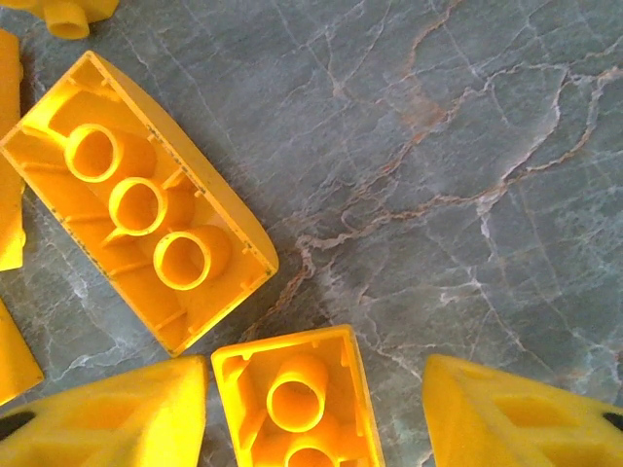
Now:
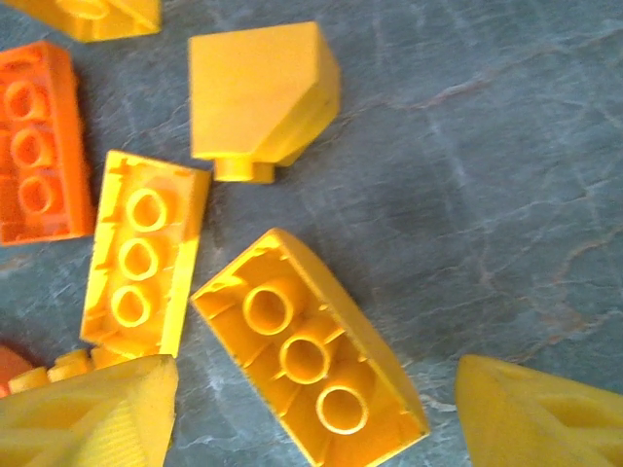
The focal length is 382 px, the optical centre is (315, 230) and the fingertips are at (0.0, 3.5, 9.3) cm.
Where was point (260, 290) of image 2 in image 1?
[83, 130]
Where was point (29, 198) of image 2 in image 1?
out of view
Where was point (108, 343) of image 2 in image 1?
out of view
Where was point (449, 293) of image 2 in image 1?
[305, 115]
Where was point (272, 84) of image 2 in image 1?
out of view
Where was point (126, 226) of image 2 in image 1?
out of view
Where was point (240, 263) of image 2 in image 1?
[55, 93]
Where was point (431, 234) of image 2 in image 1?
[274, 56]
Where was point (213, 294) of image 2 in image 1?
[27, 138]
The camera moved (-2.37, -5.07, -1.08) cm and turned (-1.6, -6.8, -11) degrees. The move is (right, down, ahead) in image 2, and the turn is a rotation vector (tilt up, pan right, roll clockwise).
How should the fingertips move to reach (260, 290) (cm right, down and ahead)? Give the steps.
In image 1: (83, 130)
Lens distortion: small
Corrected for the turn = (83, 130) rotated by (1.6, 6.8, 11) degrees = (162, 88)
Disparity in y = 88 − 290 = -202 px
Pixels from centre = 88 − 230 = -142 px
Depth = (focal length × move down − pixels from centre × move ahead) / disparity = (382 × (-5.07) − (-142) × (-1.08)) / (-202) = (-1936.74 − 153.36) / (-202) = -2090.1 / (-202) = 10.3 cm
Right of the camera = (x − centre x) × depth / focal length = (260 − 315) × 10.3 / 382 = -1.5 cm
Down from the camera = (y − centre y) × depth / focal length = (290 − 230) × 10.3 / 382 = 1.6 cm
From the fingertips = (right, down, depth) − fingertips = (-1.5, 1.6, 10.3) − (0.0, 3.5, 9.3) = (-1.5, -1.9, 1.0) cm
Is that point where the fingertips would close? no
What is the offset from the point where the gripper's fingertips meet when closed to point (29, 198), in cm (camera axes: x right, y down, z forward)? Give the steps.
In image 1: out of view, so can't triangulate
Depth by eye ≈ 13.0 cm
Right of the camera ≈ -9.9 cm
Down from the camera ≈ -1.1 cm
From the fingertips = (right, down, depth) − fingertips = (-9.9, -1.1, 13.0) − (0.0, 3.5, 9.3) = (-9.9, -4.6, 3.7) cm
Is that point where the fingertips would close? no
